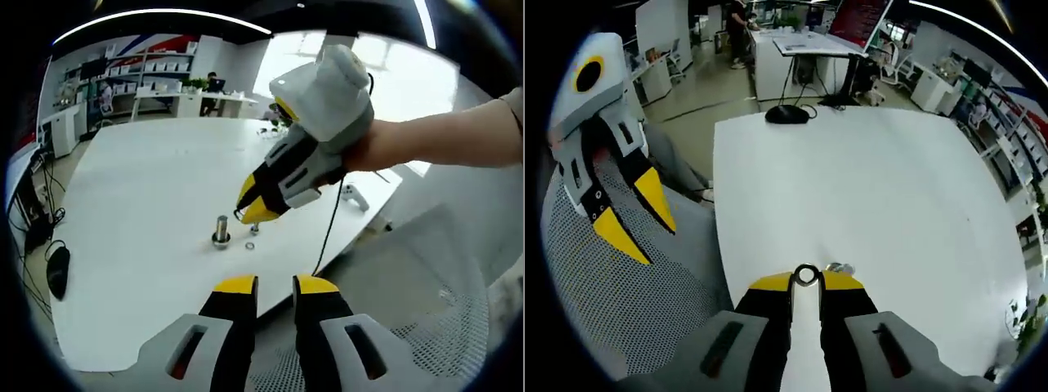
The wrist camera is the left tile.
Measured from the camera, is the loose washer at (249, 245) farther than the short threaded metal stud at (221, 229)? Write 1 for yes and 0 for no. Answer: 1
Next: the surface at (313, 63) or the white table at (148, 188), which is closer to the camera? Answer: The surface at (313, 63) is nearer.
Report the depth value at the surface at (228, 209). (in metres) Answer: Depth: 0.407 m.
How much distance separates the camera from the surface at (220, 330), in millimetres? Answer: Somewhere near 52 mm.
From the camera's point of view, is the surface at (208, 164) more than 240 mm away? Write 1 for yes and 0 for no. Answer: 1
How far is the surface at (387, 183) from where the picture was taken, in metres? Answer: Looks like 1.054 m.
